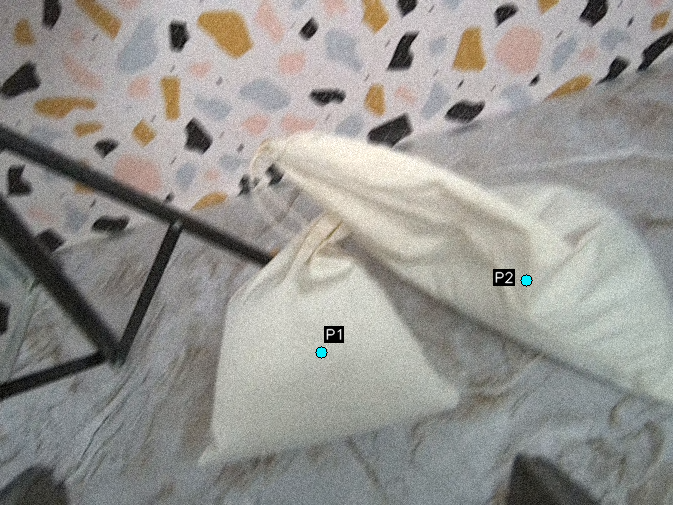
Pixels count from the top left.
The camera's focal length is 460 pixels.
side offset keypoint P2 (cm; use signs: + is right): +15
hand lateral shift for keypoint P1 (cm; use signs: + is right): +2
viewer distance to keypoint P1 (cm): 29
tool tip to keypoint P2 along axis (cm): 17
